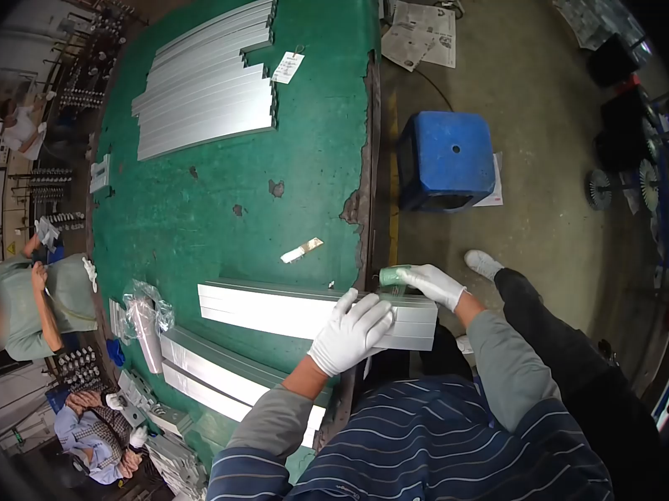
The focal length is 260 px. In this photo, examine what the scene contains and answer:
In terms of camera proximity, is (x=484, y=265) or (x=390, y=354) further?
(x=484, y=265)

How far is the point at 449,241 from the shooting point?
43.56 inches

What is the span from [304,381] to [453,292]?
29.7cm

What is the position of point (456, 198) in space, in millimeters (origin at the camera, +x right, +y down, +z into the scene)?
(600, -255, 1142)

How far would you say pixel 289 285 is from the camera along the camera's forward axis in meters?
0.542

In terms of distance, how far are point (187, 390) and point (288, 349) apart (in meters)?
0.337

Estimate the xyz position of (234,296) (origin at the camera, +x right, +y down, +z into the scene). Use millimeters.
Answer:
(-208, 96, 501)

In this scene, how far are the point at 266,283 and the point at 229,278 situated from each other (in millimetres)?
99

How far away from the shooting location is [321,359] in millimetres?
408

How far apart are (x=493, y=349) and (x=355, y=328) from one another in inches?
9.21

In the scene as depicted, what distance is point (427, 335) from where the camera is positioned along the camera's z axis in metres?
0.406

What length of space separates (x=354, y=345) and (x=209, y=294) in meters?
0.328

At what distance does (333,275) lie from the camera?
521 mm

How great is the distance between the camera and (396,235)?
1164 millimetres

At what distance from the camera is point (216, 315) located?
501 mm

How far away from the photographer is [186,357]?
1.745 feet

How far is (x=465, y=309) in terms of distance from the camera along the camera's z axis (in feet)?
1.316

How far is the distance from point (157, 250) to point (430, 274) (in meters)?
0.702

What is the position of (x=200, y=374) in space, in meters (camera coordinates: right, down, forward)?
(-0.334, 0.311, 0.525)
